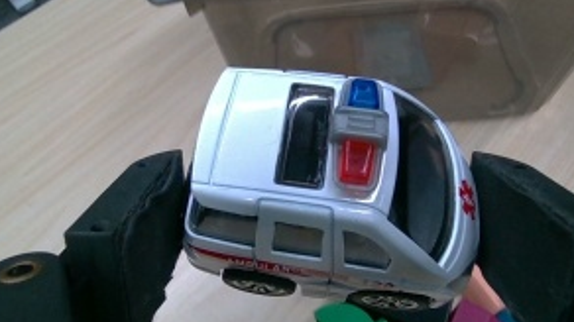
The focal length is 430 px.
I'd like to know the width of the car.
=> 6.0 cm.
Distance of the car from the lens?
=> 8.0 cm.
